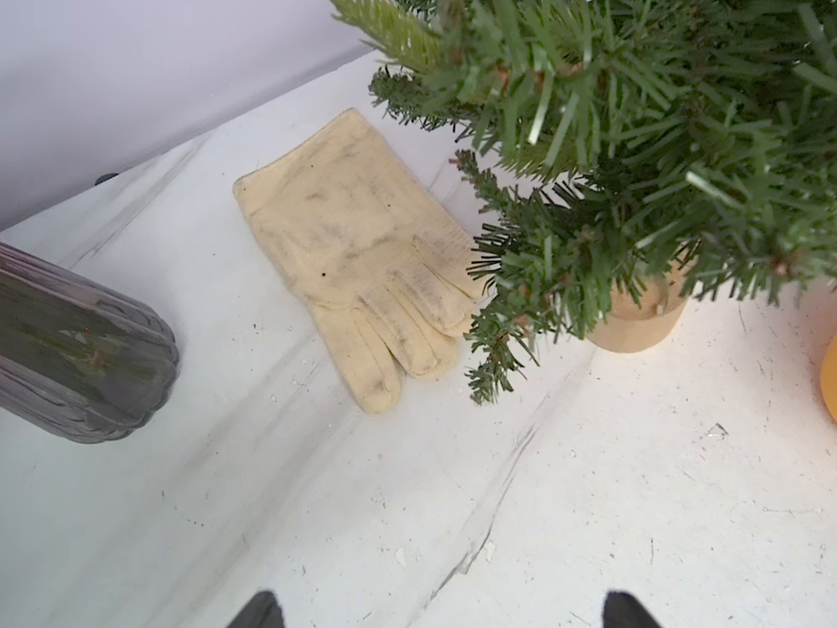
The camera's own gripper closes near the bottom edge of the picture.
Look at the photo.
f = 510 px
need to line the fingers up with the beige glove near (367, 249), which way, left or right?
left
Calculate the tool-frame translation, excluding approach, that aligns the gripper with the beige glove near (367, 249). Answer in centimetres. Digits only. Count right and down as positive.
[-6.6, 4.3]
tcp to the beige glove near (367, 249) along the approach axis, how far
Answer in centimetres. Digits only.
33.0
